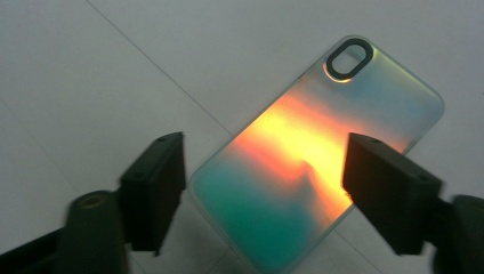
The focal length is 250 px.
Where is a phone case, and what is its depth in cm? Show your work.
Location: (308, 154)
Endpoints: (224, 239), (402, 67)
Size in the image = √((402 − 224)² + (239 − 67)²) = 248 px
Actual size ≈ 15.5 cm
Depth = focal length × actual size ÷ size in the image = 250 × 15.5 ÷ 248 = 15.6 cm
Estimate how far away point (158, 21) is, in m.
0.179
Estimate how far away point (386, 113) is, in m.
0.153
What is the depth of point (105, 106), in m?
0.166
